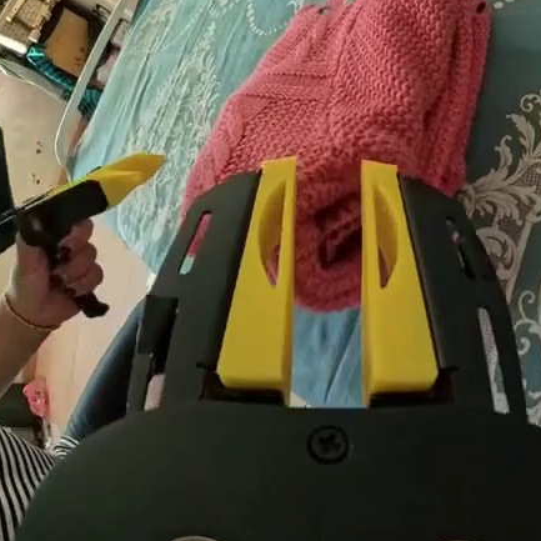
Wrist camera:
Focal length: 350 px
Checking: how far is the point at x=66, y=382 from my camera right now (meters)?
2.523 m
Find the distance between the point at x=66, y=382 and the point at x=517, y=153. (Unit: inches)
121.4 in
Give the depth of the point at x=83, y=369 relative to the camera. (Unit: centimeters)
227.4 cm
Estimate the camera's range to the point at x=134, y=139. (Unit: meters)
0.726 m
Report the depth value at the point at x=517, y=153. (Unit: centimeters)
22.0 cm
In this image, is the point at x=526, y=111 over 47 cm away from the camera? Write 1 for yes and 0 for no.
0
